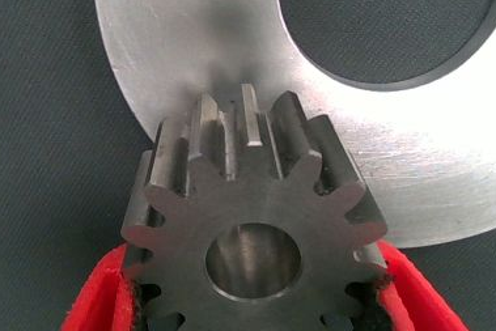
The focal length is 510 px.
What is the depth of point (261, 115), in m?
0.082
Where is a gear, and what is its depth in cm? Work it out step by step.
Pixel: (221, 174)
Opposite edges: (144, 283), (355, 167)
Span in the image = √((355 - 144)² + (283 - 167)²) = 241 px
Real span ≈ 3.7 cm
Depth = focal length · real span / span in the image = 510 · 3.7 / 241 = 7.8 cm
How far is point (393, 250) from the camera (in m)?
0.081
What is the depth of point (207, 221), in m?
0.075
